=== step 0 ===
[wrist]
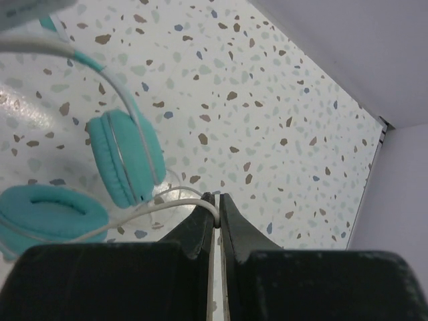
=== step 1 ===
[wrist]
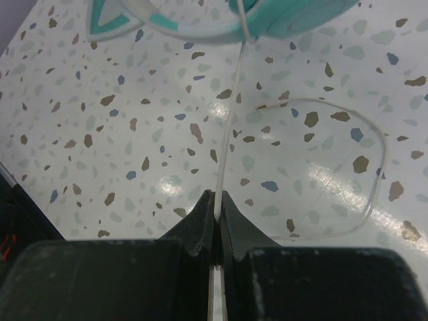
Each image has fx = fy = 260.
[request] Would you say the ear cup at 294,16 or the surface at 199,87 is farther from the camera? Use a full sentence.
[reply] Seen from the camera, of the ear cup at 294,16 and the surface at 199,87 the further one is the surface at 199,87.
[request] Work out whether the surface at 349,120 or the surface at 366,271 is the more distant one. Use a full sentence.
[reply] Of the surface at 349,120 and the surface at 366,271, the camera is farther from the surface at 349,120.
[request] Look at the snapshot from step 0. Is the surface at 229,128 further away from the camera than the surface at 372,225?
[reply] nope
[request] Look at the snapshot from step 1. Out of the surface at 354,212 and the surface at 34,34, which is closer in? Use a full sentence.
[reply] When the surface at 354,212 and the surface at 34,34 are compared by distance to the camera, the closer is the surface at 354,212.
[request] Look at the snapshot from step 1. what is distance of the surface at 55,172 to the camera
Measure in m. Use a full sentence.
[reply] The depth at the surface at 55,172 is 0.400 meters.
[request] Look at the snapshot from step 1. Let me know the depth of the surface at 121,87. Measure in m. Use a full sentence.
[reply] From the lens, the surface at 121,87 is about 0.388 meters away.
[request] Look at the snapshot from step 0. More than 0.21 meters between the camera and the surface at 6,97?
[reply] yep
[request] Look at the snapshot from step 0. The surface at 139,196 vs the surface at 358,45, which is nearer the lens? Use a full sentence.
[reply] Weighing the surface at 139,196 against the surface at 358,45 for camera distance, the nearer is the surface at 139,196.
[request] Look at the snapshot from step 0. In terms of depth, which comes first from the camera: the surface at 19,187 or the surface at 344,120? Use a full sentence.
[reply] Of the surface at 19,187 and the surface at 344,120, the shallower in depth is the surface at 19,187.
